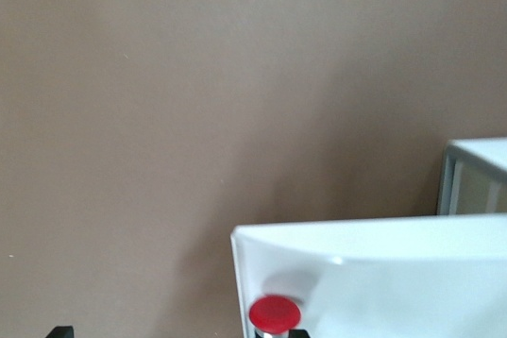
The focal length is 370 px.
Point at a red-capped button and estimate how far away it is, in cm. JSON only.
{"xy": [274, 314], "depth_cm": 25.4}
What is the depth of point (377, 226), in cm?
23.4
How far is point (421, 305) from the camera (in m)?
0.232
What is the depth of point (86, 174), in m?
0.440
